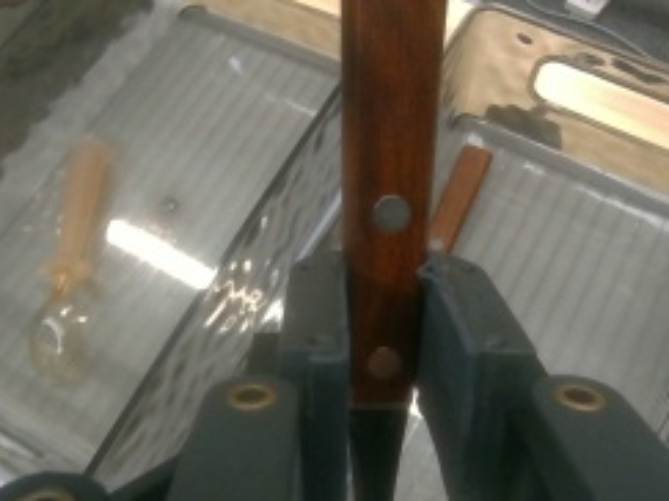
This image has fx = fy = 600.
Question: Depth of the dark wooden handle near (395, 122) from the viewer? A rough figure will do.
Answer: 8 cm.

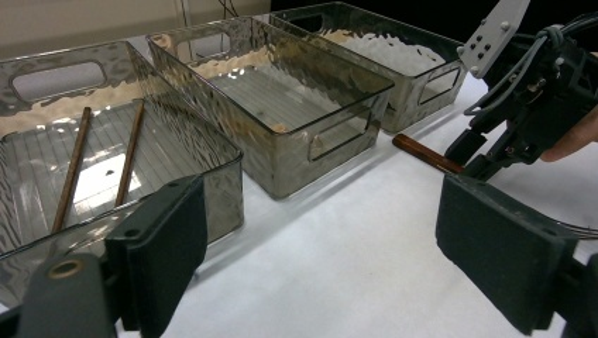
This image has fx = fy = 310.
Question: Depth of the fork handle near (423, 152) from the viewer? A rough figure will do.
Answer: 34 cm.

